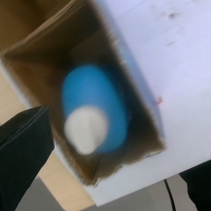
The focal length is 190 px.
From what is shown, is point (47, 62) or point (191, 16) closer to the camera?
point (47, 62)

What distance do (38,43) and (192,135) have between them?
283 mm

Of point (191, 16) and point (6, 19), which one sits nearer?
point (6, 19)

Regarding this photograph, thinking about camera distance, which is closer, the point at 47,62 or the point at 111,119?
the point at 111,119

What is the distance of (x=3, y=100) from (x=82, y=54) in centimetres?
19.5

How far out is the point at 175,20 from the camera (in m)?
0.287

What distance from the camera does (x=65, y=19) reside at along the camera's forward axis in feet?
0.564

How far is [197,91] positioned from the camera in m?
0.307

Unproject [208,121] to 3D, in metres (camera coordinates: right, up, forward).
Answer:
(0.181, -0.029, 0.317)

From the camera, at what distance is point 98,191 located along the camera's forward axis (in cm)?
39.5

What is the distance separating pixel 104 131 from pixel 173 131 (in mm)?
223

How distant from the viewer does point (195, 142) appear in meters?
0.330

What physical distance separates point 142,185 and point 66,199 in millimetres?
175

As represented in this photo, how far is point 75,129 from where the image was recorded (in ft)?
0.471

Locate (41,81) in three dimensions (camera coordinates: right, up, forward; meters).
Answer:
(-0.068, 0.026, 0.215)

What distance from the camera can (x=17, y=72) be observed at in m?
0.187

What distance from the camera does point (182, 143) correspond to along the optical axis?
13.22 inches

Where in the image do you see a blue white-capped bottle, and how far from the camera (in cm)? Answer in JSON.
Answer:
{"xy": [91, 114], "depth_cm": 14.4}
